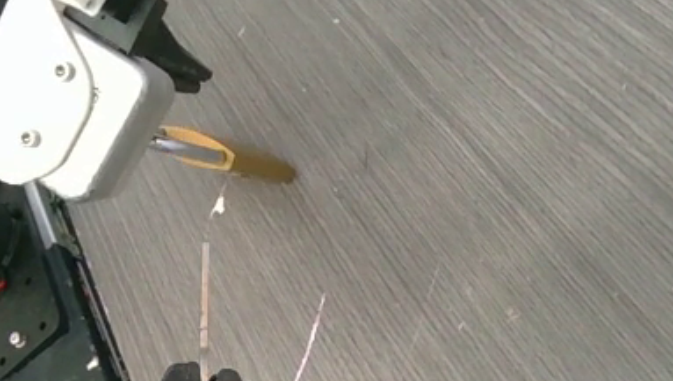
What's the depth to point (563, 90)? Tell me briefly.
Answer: Roughly 38.1 centimeters from the viewpoint.
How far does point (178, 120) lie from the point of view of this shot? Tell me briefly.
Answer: 49.5 centimeters or so.
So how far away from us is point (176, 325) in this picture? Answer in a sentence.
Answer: The depth is 42.6 centimeters.
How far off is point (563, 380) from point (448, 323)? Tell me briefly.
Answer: Somewhere around 5.6 centimeters.
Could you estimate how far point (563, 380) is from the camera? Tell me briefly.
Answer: Depth: 32.3 centimeters.
